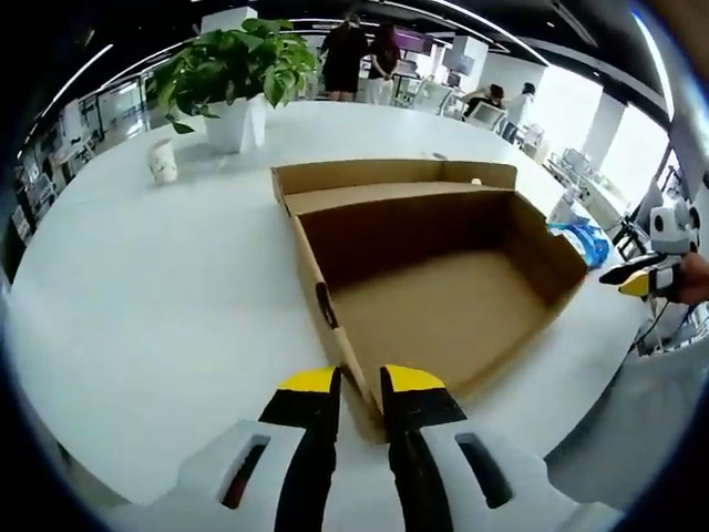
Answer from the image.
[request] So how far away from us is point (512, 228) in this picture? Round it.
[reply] 28 cm
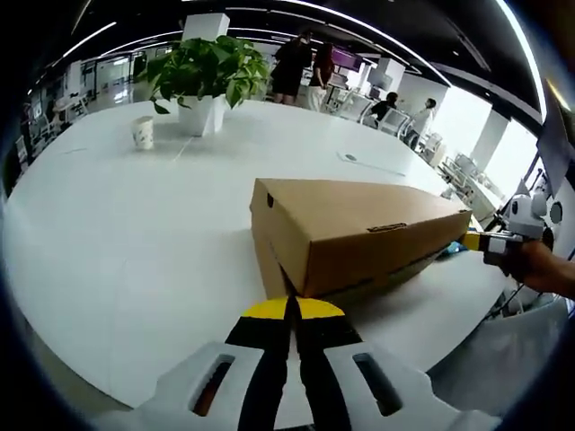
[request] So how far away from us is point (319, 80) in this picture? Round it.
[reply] 226 cm
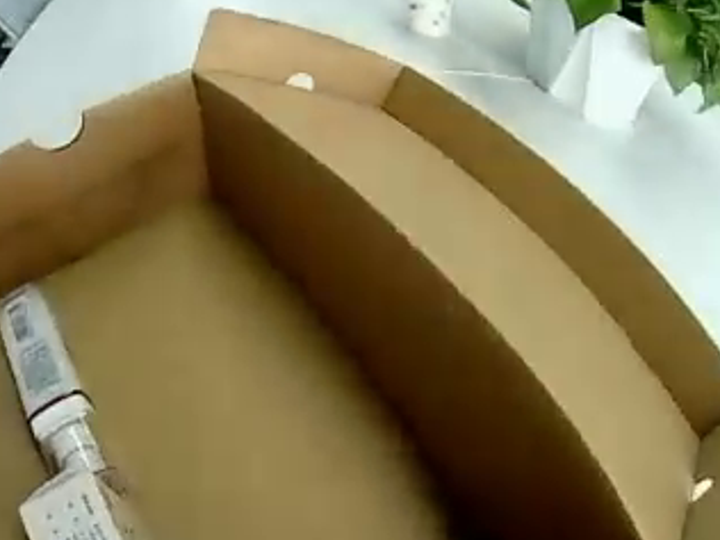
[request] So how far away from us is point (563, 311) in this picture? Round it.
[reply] 20 cm
